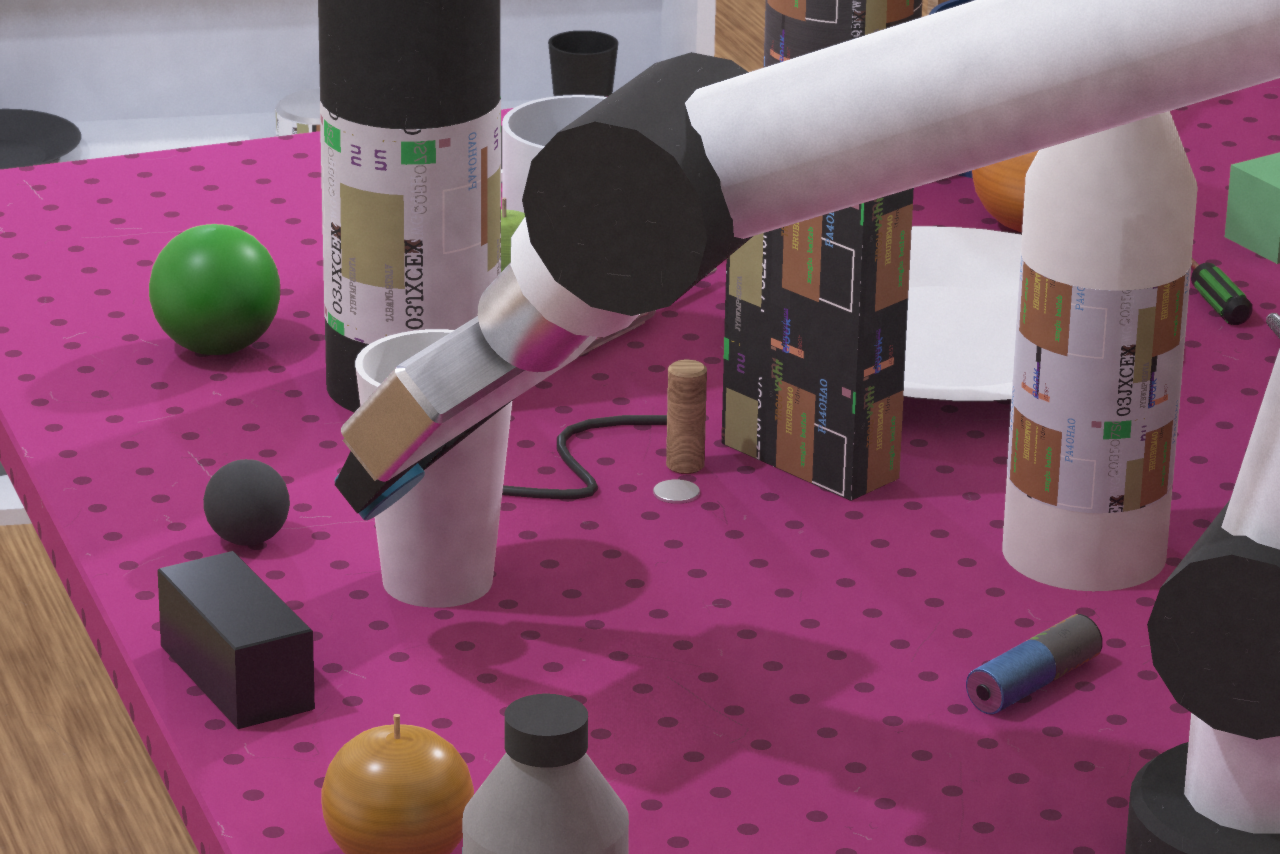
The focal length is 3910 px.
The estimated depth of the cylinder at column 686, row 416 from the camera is 1.9 meters.
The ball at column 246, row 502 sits 1.8 meters from the camera.
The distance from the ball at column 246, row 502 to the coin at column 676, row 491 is 0.2 meters.
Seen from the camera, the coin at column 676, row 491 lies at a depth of 1.9 meters.
